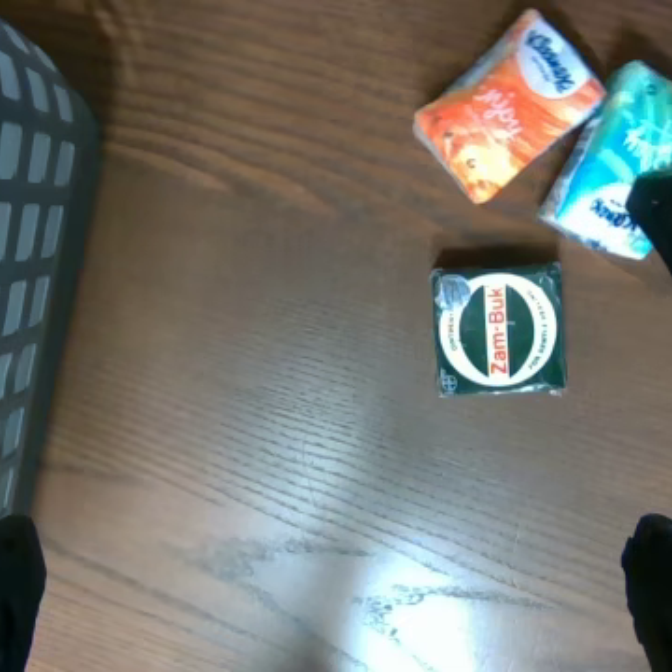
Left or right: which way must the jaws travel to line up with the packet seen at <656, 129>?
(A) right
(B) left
(A) right
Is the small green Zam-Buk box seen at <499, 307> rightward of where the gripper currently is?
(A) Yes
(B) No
(A) Yes
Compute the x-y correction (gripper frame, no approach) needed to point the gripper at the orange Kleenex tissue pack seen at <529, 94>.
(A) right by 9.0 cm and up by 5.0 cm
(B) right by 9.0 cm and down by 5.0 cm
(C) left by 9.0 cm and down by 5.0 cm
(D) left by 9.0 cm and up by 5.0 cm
(A) right by 9.0 cm and up by 5.0 cm
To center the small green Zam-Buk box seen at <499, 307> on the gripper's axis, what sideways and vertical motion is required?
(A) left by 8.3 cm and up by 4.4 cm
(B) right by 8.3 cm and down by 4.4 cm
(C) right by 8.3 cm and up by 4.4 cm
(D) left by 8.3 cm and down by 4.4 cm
(B) right by 8.3 cm and down by 4.4 cm
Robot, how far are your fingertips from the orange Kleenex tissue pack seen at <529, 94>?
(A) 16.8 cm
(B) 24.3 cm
(B) 24.3 cm
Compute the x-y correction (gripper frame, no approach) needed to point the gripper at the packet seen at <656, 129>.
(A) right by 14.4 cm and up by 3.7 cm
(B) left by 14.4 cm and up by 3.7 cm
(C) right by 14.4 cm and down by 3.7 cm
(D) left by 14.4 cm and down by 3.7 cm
(A) right by 14.4 cm and up by 3.7 cm
